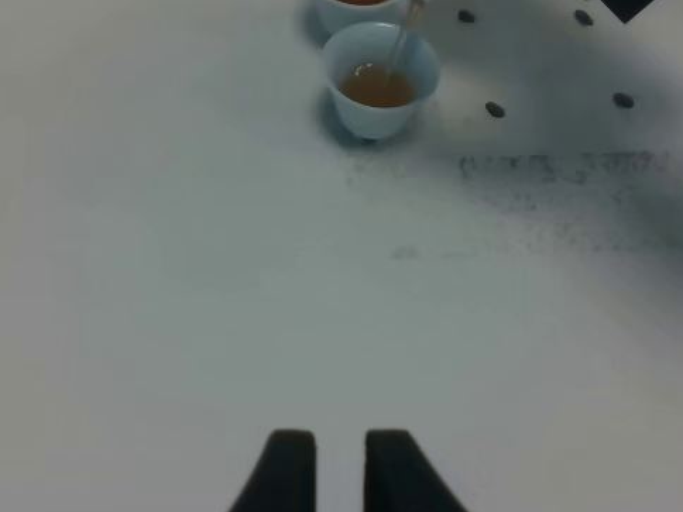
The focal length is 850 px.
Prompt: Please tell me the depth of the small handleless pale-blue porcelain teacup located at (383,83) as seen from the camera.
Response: The depth is 43 cm.

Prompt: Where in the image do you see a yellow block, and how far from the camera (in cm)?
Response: There isn't a yellow block in this view.

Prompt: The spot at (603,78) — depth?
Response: Approximately 48 cm.

